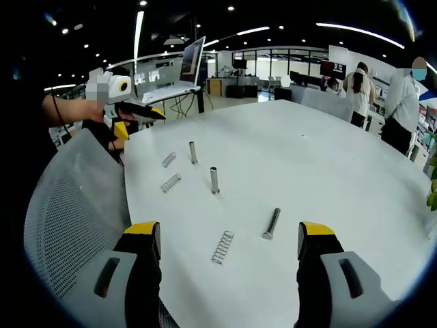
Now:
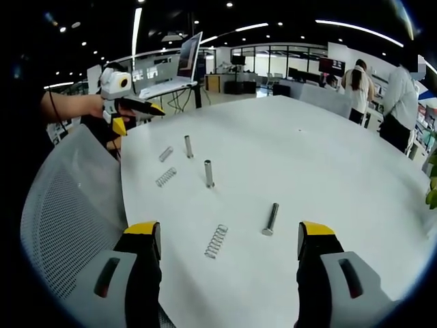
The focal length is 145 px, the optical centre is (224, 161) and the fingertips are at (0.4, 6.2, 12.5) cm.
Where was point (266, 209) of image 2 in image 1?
[267, 214]
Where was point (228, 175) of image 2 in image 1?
[231, 181]
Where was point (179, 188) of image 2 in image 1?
[184, 194]
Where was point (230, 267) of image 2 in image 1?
[231, 271]
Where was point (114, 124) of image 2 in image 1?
[115, 128]
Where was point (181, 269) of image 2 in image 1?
[182, 272]
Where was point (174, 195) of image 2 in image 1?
[179, 201]
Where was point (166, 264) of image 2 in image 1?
[167, 269]
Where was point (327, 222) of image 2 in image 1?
[327, 222]
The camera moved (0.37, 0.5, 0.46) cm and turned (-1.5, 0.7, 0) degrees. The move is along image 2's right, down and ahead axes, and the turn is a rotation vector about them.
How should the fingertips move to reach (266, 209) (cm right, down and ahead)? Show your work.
Same point in image 1: (267, 214)
Lens distortion: small
With the camera's turn undone = (267, 214) rotated by (1.5, -0.7, 0) degrees = (265, 210)
Parallax in x = 265 - 266 = -1 px, too small to triangulate
Depth by eye ~ 23.1 cm
Right of the camera ~ 7.1 cm
Down from the camera ~ 8.2 cm
From the fingertips = (right, down, depth) - fingertips = (7.1, 8.2, 23.1) - (0.4, 6.2, 12.5) = (6.7, 2.0, 10.6) cm
Is that point where the fingertips would close? no
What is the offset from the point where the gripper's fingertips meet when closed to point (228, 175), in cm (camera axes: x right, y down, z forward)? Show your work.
Same point in image 1: (231, 181)
Lens distortion: small
With the camera's turn undone = (231, 181) rotated by (1.5, -0.7, 0) degrees = (229, 177)
Parallax in y = 177 - 175 = 2 px, too small to triangulate
Depth by eye ~ 30.5 cm
Right of the camera = (x - centre x) * depth / focal length = (228 - 224) * 30.5 / 145 = 0.8 cm
Down from the camera = (y - centre y) * depth / focal length = (175 - 161) * 30.5 / 145 = 2.9 cm
From the fingertips = (right, down, depth) - fingertips = (0.8, 2.9, 30.5) - (0.4, 6.2, 12.5) = (0.4, -3.3, 18.0) cm
Is that point where the fingertips would close? no
